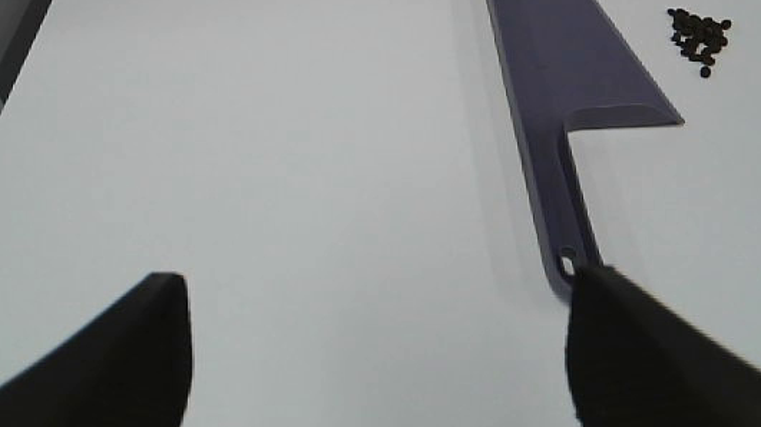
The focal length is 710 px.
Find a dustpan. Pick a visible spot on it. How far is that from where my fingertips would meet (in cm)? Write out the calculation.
Where the fingertips would meet: pixel (375, 319), depth: about 12.1 cm
Dustpan: pixel (565, 79), depth: about 50.6 cm
Ahead = object depth - fingertip depth = 50.6 - 12.1 = 38.5 cm
Right of the fingertips: about 13.5 cm
Down from the fingertips: about -7.0 cm
Distance = sqrt(ahead^2 + right^2 + down^2) = sqrt(38.5^2 + 13.5^2 + (-7.0)^2) = 41.4 cm
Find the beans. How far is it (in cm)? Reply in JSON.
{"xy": [701, 35], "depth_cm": 53.1}
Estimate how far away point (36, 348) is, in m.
0.389
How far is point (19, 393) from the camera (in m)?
0.081
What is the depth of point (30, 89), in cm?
52.6
